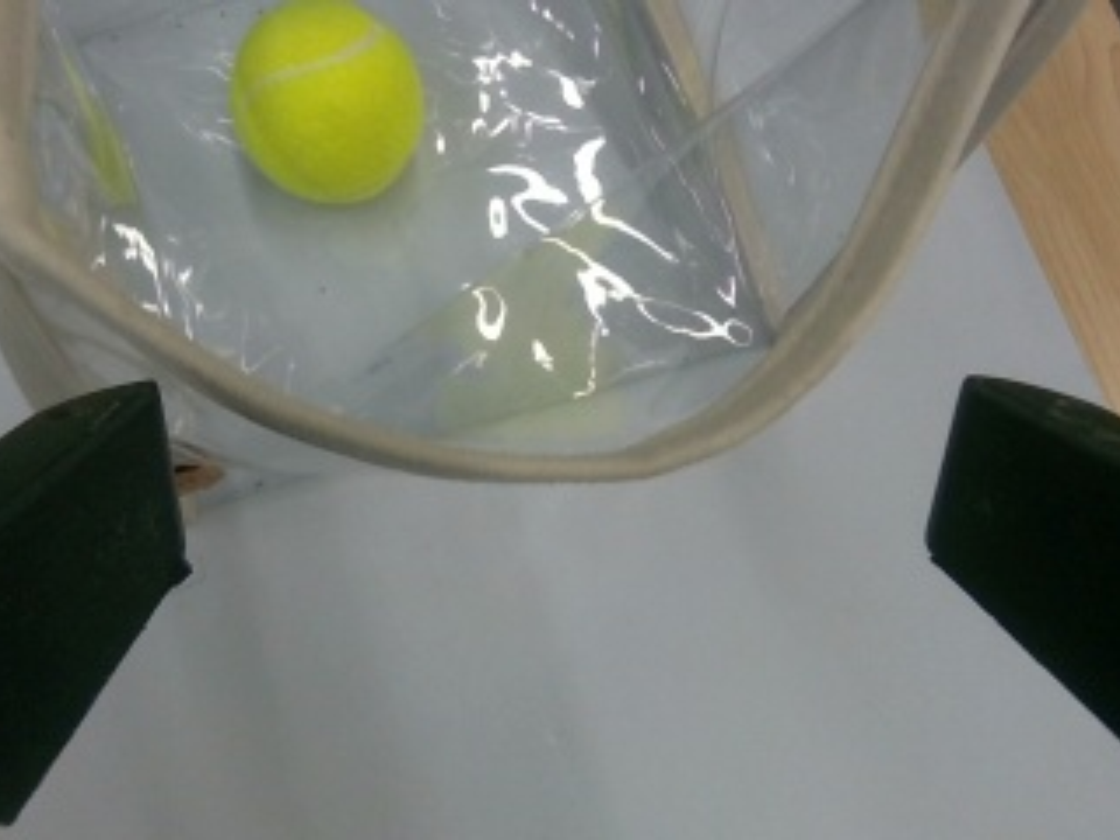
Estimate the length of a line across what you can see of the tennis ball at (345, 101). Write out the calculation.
Real size ≈ 6.5 cm
Edge pixels: (229, 101), (421, 101)
Size in pixels = 421 − 229 = 192 px
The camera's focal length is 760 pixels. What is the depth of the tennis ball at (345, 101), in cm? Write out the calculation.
Depth = focal length × real size ÷ size in pixels = 760 × 6.5 ÷ 192 = 25.7 cm
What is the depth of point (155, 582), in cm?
7.9
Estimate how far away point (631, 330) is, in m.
0.300
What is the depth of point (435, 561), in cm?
28.7
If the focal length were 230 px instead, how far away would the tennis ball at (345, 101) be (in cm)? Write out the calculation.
Depth = focal length × real size ÷ size in pixels = 230 × 6.5 ÷ 192 = 7.8 cm
